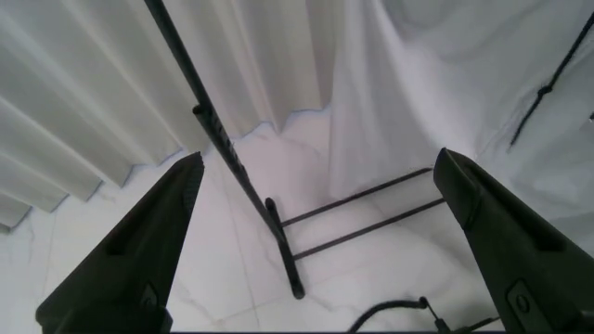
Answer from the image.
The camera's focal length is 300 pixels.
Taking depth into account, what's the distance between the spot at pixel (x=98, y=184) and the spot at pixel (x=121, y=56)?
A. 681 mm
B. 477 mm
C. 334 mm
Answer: A.
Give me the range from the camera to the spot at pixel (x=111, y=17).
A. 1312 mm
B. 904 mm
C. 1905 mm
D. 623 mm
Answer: B.
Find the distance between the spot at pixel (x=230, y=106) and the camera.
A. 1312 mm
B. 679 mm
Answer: A.
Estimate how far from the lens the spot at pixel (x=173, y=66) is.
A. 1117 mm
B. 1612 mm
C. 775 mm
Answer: A.
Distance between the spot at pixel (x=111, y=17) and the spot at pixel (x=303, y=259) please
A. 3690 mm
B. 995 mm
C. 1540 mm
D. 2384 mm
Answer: B.
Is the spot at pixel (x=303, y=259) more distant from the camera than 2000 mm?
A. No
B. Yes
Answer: A.
